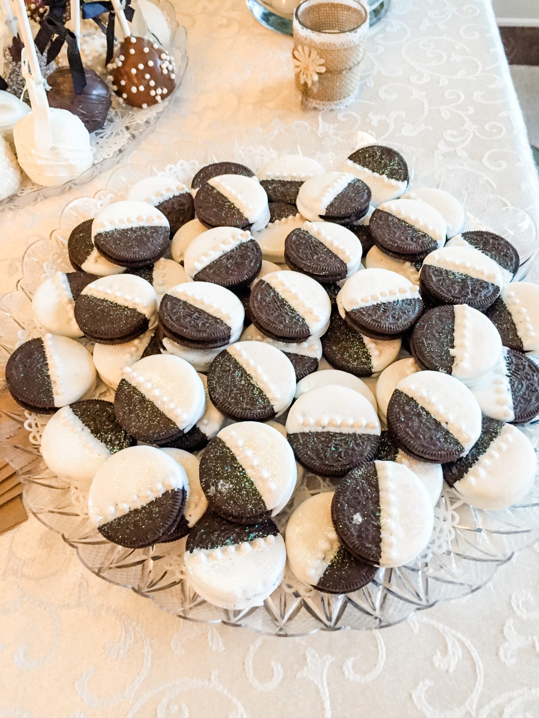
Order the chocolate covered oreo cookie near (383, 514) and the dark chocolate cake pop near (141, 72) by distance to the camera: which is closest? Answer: the chocolate covered oreo cookie
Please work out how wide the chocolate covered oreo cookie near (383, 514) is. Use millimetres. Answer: 46 mm
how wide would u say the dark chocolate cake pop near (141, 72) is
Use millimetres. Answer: 42 mm
